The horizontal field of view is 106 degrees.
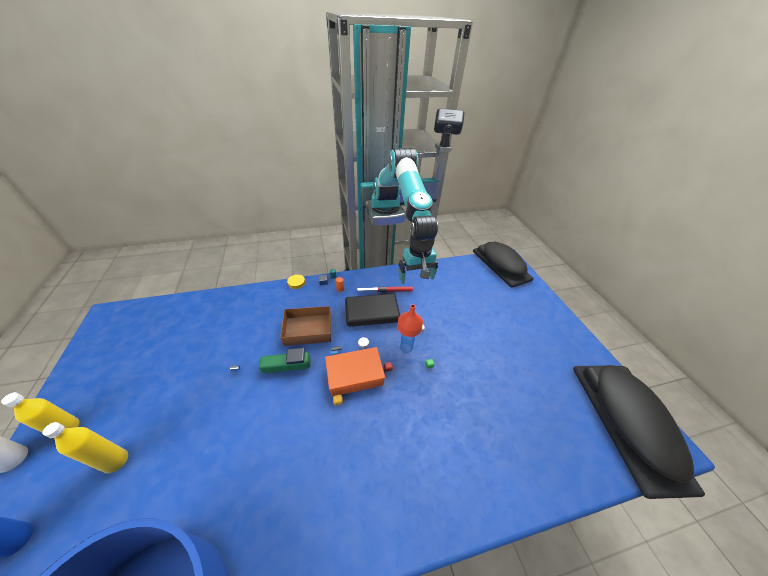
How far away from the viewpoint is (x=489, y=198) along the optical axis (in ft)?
10.930

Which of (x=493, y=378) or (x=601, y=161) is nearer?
(x=493, y=378)

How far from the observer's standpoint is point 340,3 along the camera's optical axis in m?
1.942

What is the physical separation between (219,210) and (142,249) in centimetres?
79.0

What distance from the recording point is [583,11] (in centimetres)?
225.9

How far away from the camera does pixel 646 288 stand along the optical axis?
6.904 feet

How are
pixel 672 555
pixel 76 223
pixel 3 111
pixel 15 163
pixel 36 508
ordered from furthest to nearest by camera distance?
pixel 76 223 > pixel 15 163 > pixel 3 111 > pixel 672 555 > pixel 36 508

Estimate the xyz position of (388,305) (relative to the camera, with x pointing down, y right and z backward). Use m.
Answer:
(0.072, 0.019, -1.207)

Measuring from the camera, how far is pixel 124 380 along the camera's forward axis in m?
0.980

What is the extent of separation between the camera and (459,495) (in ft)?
2.573

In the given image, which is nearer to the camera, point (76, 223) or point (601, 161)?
point (601, 161)

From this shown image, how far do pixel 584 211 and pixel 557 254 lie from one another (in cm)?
47.9

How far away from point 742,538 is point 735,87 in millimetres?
2224

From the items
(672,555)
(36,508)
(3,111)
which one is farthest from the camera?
(3,111)

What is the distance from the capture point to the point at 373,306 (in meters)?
1.200

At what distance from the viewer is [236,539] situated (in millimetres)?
704

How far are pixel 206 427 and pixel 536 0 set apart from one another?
333.8 cm

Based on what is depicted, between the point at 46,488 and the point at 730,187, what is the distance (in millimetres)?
3108

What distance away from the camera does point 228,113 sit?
220.2 cm

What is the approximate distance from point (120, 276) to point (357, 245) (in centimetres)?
213.2

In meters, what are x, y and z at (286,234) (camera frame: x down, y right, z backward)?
(-0.537, -0.979, -2.934)

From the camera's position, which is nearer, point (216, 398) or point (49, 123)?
point (216, 398)

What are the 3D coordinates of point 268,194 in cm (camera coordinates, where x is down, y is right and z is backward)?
(-86.1, -106.4, -269.1)
